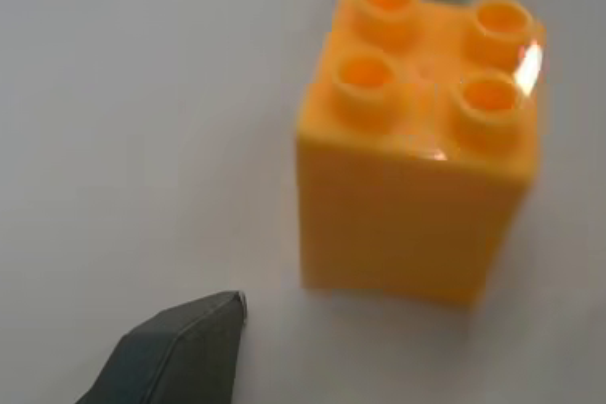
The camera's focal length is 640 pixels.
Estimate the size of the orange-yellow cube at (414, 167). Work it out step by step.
True size: about 4.5 cm
Opposite edges: (397, 296), (436, 2)
Size in the image = sqrt((436 - 397)^2 + (296 - 2)^2) = 297 px
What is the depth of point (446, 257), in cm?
9.2
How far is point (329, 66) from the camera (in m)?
0.082
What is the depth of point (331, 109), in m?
0.077
